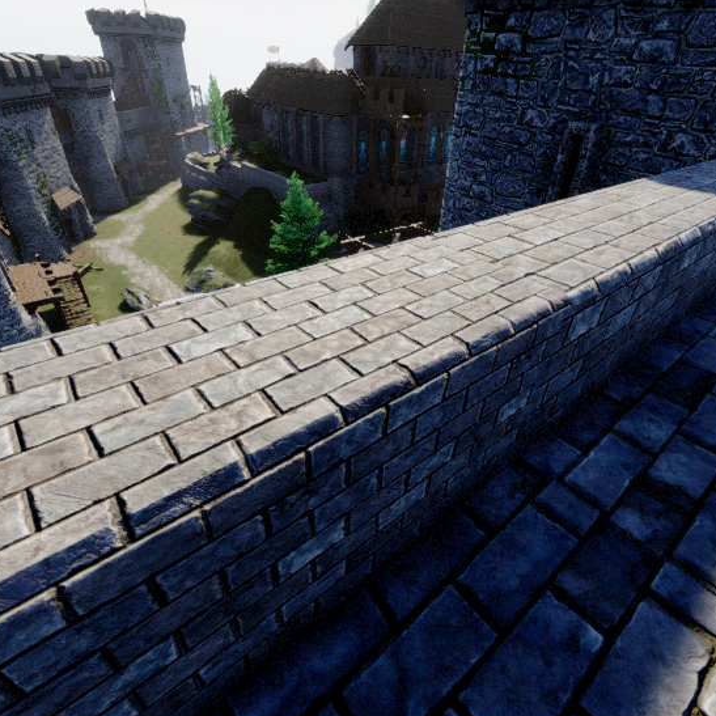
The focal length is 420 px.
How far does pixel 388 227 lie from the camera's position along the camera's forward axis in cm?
4539

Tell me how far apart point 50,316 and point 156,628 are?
40395 millimetres

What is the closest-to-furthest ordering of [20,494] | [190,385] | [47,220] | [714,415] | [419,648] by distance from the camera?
[20,494]
[190,385]
[419,648]
[714,415]
[47,220]

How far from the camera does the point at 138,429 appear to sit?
1108 millimetres

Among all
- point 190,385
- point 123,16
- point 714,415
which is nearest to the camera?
point 190,385

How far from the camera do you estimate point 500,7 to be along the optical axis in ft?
32.5

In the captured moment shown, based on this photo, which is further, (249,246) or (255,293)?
(249,246)

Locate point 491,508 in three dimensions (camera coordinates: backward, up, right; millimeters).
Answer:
(-2123, -763, 681)

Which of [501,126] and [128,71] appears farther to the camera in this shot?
[128,71]

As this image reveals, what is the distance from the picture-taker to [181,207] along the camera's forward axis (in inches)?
2376

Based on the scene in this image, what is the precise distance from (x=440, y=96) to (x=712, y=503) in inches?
2201

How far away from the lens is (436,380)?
1384 millimetres

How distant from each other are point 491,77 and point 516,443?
11971 millimetres

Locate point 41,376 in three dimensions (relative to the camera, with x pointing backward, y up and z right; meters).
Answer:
(-1.28, -0.05, -0.94)

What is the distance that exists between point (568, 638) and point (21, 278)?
32.5 meters

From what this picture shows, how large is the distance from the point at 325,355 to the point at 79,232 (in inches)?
2283

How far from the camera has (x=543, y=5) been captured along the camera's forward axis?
9.18 metres

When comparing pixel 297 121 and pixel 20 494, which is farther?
pixel 297 121

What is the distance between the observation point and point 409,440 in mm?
1448

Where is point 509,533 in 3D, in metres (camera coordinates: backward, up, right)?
(-1.99, -0.84, 0.73)

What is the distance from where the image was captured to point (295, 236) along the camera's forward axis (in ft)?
89.8

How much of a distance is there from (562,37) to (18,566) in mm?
12601

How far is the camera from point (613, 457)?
7.91 ft
